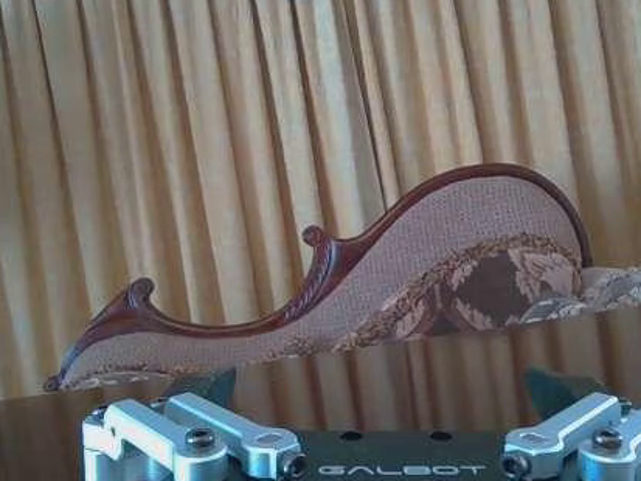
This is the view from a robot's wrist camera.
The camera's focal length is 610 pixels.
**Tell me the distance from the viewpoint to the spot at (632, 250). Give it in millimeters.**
2313 mm

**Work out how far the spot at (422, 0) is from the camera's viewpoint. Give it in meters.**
2.384 m

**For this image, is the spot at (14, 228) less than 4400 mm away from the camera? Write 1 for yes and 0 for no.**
1

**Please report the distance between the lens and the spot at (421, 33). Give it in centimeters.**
239.0 cm

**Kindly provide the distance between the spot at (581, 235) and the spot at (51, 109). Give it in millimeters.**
2048 mm

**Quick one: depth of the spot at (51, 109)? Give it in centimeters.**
247.9 cm

